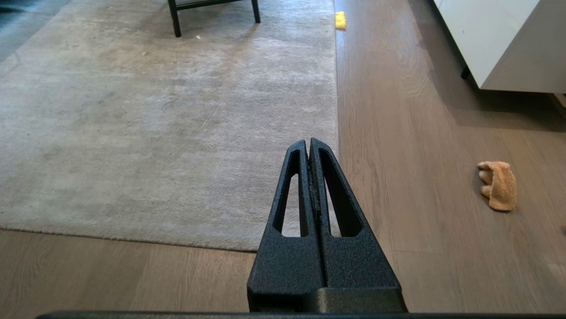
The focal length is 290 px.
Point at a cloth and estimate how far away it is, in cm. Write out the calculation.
Location: (499, 185)
Opposite edges: (494, 161), (501, 210)
Span in pixels = sqrt((501 - 494)^2 + (210 - 161)^2) = 49 px
True span: about 14.1 cm
Distance from the camera = focal length * true span / span in pixels = 290 * 14.1 / 49 = 83.4 cm
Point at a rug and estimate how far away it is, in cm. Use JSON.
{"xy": [177, 123], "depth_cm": 101.0}
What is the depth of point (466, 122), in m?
1.03
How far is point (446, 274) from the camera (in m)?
0.71
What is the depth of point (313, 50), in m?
1.29
